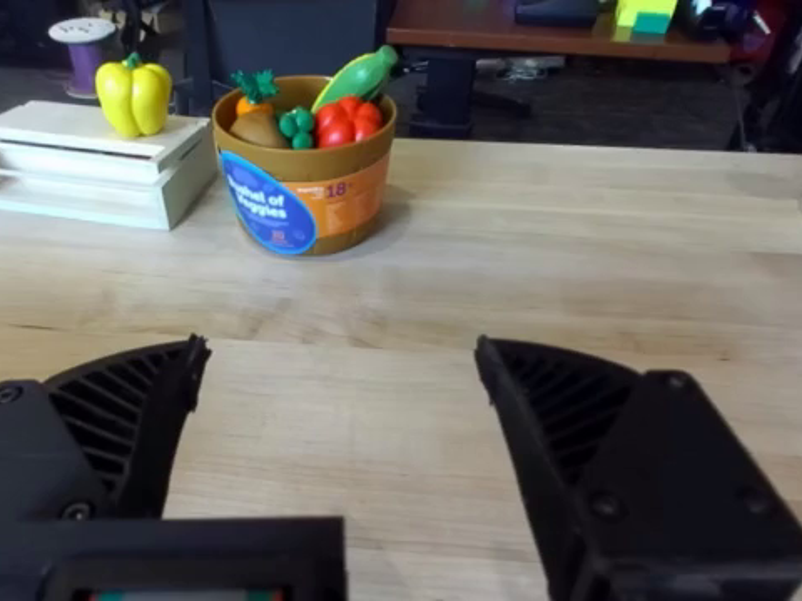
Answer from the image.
the yellow toy located at (134, 84) width, estimated ... 59 millimetres
